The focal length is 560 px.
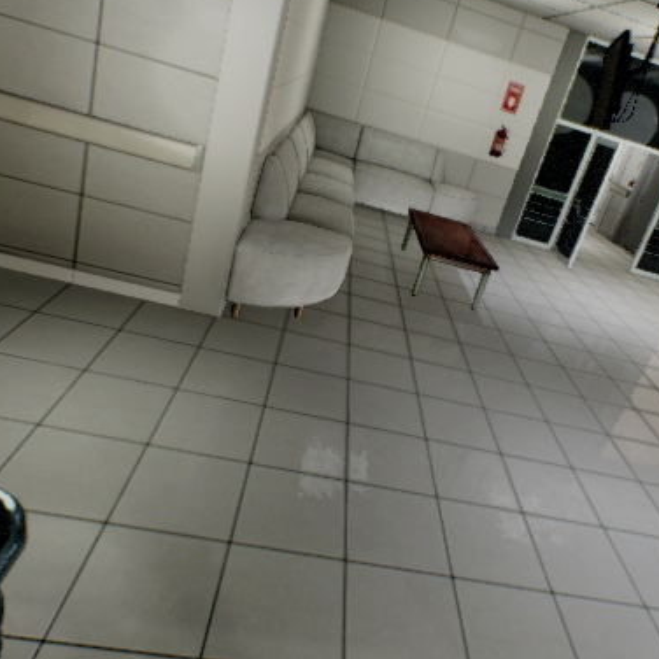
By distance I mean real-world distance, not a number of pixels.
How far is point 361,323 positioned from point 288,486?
208cm

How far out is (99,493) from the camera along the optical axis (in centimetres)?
262

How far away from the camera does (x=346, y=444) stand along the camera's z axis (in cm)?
328

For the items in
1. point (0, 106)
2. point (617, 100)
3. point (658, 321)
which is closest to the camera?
point (0, 106)

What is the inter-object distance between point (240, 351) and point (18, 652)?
2126 mm

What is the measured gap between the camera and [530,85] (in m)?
7.94

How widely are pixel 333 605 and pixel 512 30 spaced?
26.4 feet

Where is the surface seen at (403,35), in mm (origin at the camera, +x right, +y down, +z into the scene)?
(1104, -4283, 7752)

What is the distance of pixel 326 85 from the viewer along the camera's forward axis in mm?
8123

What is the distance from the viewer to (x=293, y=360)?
396 centimetres

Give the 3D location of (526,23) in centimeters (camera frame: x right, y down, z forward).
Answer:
(290, -449, 756)

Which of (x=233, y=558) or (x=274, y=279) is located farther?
(x=274, y=279)

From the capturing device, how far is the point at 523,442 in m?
3.70

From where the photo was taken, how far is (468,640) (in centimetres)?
234

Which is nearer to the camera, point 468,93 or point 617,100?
point 617,100

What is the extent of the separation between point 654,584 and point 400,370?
6.70 feet

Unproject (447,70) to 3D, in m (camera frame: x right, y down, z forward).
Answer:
(1.79, -3.87, 7.93)

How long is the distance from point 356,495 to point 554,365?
280 centimetres

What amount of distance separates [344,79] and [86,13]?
5264mm

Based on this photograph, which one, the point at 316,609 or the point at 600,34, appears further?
the point at 600,34

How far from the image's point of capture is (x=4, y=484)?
8.43 feet

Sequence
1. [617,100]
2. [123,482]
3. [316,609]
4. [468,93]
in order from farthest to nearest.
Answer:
[468,93] → [617,100] → [123,482] → [316,609]

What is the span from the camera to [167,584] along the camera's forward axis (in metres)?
2.31
